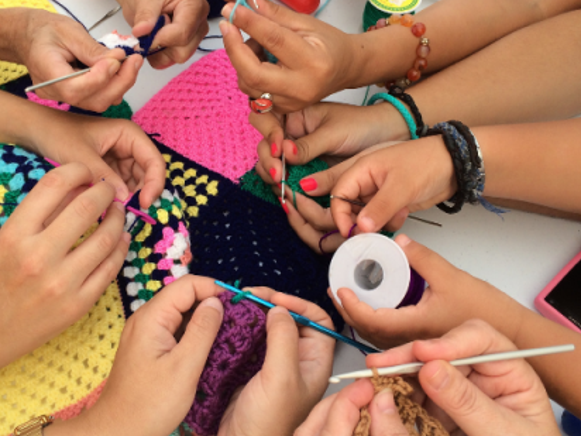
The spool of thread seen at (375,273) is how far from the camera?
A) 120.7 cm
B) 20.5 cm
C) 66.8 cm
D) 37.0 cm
D)
